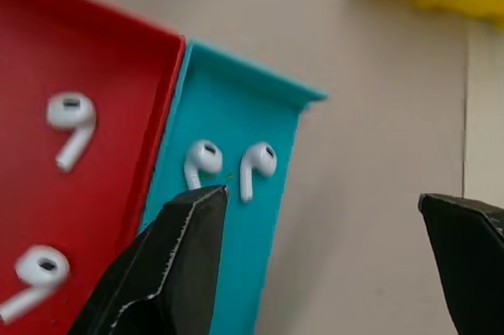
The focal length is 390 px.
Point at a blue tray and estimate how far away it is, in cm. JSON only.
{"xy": [233, 103], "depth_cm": 19.0}
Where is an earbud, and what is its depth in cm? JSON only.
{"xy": [70, 108], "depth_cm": 15.8}
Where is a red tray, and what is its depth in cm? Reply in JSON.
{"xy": [55, 41], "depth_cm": 15.7}
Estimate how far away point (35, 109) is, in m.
0.15
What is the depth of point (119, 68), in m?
0.17
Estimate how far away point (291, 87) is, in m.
0.19
